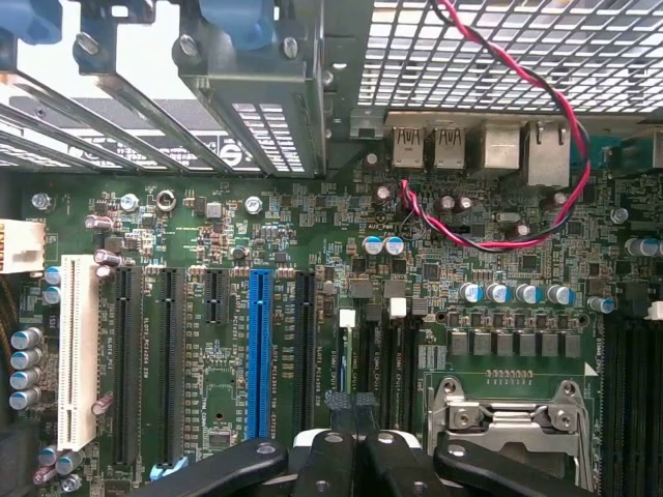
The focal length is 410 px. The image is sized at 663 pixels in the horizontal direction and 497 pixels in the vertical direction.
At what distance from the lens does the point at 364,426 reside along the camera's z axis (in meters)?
0.12

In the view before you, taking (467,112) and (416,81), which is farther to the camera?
(467,112)

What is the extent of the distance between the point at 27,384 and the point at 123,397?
46 mm

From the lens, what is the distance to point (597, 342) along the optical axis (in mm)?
192

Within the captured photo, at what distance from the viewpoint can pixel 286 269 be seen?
19.3 cm

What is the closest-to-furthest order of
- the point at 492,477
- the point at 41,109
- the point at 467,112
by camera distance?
the point at 492,477
the point at 41,109
the point at 467,112

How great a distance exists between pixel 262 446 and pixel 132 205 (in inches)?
5.71

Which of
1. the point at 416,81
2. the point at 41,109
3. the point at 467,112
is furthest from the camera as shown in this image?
the point at 467,112

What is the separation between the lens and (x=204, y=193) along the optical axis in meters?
0.19

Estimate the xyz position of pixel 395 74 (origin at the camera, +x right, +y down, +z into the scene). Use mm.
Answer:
(20, -56, 126)

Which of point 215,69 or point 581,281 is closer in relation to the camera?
point 215,69

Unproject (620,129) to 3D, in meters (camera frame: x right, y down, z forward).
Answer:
(0.121, -0.051, 0.168)

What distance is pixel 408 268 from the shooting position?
193 millimetres

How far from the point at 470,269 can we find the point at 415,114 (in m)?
0.08

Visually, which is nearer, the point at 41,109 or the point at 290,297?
the point at 41,109

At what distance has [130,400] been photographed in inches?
7.27

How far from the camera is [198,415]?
19.3 centimetres

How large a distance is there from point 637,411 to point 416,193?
14.6 centimetres

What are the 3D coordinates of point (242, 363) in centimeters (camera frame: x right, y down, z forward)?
(-4.2, 5.3, 19.3)

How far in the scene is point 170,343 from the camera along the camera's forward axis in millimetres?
185

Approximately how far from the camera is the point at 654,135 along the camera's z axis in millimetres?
169

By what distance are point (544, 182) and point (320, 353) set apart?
0.12 metres

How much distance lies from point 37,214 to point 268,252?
0.11 m
